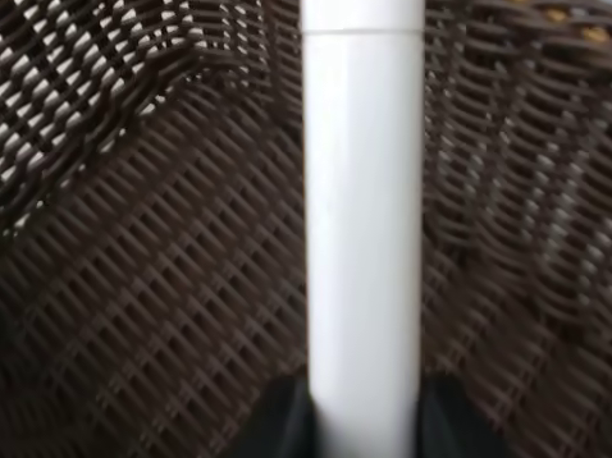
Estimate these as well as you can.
Camera-wise, the marker at pixel x=362, y=201 or the surface at x=72, y=111, which is closer? Answer: The marker at pixel x=362, y=201.
Guess how far the surface at x=332, y=333 is from the lens. No need to be exact. Answer: Approximately 0.10 m.
camera distance: the surface at x=555, y=397 less than the surface at x=254, y=127? Return a boolean. Answer: True
What's the length of the vector from the marker at pixel x=362, y=201 to the surface at x=72, y=111? No need to be exact. Answer: Approximately 0.22 m.
Estimate the true distance between the surface at x=169, y=452 and the surface at x=555, y=397. No need to be exact. Answer: Approximately 0.12 m.
Depth reading at the surface at x=223, y=303? No need to be exact. Answer: Approximately 0.27 m.
